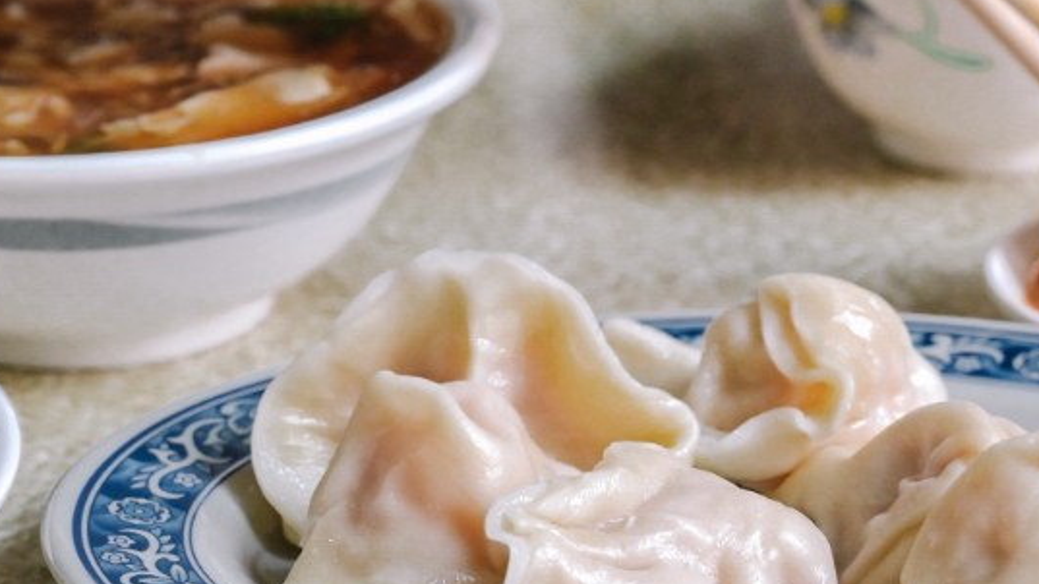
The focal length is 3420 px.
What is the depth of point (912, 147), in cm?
79.5
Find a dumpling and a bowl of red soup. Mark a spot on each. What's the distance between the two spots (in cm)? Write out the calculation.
Dumpling: at (449, 347), depth ≈ 60.9 cm
Bowl of red soup: at (74, 109), depth ≈ 68.8 cm
Difference across the image ≈ 9.4 cm
Depth difference = 68.8 − 60.9 = 7.9 cm
Total distance = √(difference across the image² + depth difference²) = √(9.4² + 7.9²) = 12.3 cm
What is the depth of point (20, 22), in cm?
73.5
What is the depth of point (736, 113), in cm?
83.9
